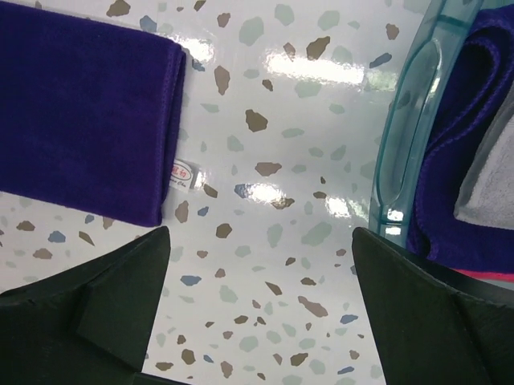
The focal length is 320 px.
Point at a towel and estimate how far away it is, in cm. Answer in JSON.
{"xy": [91, 88], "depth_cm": 24.9}
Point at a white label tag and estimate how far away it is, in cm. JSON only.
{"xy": [182, 174], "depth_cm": 26.5}
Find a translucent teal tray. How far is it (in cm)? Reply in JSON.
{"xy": [448, 19], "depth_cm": 14.2}
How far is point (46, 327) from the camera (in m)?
0.065
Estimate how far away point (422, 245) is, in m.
0.207
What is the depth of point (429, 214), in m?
0.216
